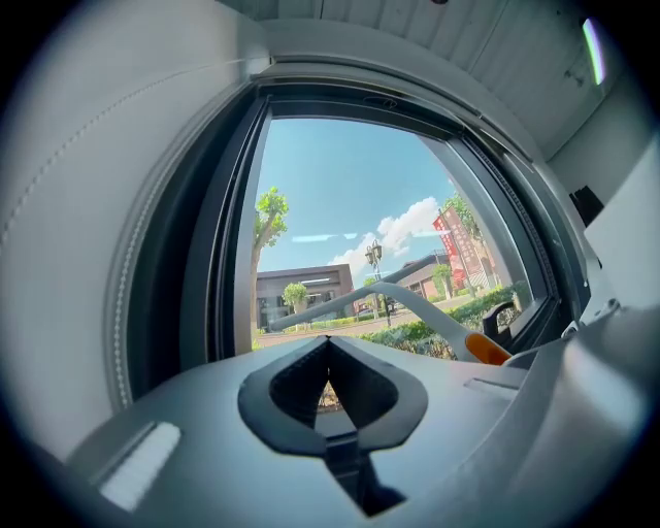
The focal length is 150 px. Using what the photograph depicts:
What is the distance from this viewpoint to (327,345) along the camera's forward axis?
0.095 metres

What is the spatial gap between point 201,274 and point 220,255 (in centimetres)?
2.9

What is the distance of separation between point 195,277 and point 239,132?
0.856ft

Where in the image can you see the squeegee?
(414, 304)

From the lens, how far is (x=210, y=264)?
128 mm

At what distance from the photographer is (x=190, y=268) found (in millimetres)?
116

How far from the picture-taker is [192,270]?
116 mm

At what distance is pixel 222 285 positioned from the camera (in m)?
0.134

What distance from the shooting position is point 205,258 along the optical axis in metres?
0.126

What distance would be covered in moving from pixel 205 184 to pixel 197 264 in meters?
0.107

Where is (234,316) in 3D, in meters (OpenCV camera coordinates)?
(-0.089, 0.053, 0.129)

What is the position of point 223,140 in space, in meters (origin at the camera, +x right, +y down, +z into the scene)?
(-0.168, -0.189, 0.183)

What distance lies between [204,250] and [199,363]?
10.2cm

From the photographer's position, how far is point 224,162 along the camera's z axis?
17.3cm

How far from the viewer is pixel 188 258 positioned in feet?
0.386
